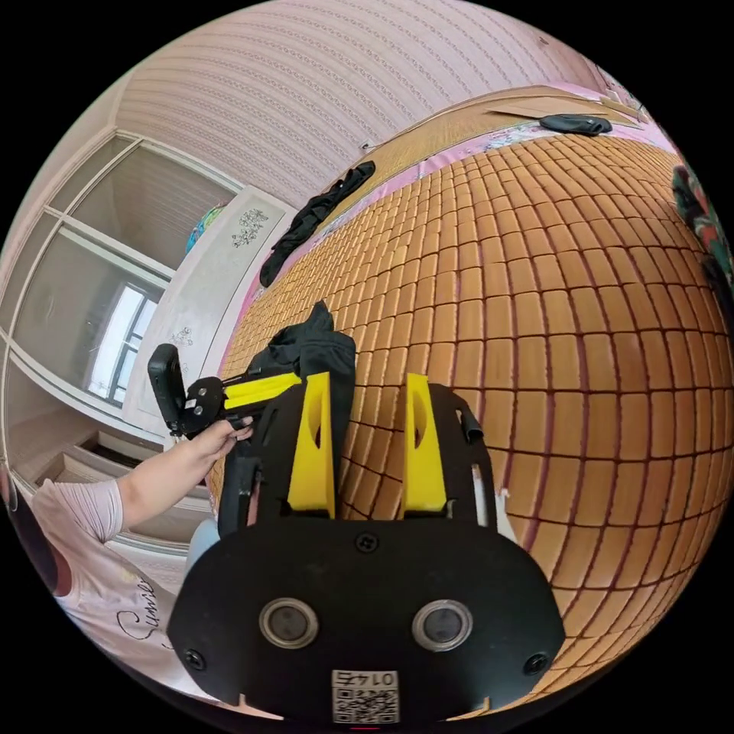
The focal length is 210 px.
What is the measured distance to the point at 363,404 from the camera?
0.21m

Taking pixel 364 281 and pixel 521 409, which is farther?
pixel 364 281

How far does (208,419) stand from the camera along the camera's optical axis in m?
0.18

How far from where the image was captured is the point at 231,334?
109.1 cm

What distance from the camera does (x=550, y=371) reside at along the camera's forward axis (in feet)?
0.35

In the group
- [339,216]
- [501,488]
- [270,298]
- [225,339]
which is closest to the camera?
[501,488]

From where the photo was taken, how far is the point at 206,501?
63.55 inches

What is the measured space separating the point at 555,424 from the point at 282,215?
1819 mm

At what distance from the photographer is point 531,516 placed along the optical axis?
0.09 metres

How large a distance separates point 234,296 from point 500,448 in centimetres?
142.0

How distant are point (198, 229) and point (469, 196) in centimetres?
179.7

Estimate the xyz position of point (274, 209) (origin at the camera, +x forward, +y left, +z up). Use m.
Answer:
(1.206, 0.690, 1.215)

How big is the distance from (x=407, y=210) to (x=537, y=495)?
0.40 m

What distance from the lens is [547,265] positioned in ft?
0.40

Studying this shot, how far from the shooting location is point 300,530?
4.6cm

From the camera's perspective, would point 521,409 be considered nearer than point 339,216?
Yes

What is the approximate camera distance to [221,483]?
1.453 ft

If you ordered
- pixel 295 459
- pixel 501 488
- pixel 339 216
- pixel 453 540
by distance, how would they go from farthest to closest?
pixel 339 216 > pixel 501 488 > pixel 295 459 > pixel 453 540

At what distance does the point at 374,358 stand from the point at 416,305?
0.07 meters

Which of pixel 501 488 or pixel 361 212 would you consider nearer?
pixel 501 488

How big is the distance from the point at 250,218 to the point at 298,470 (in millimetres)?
1716

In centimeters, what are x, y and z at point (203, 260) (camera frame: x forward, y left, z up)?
(95.7, 99.0, 69.1)

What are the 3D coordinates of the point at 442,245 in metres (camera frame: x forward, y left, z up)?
(0.205, -0.082, 0.145)
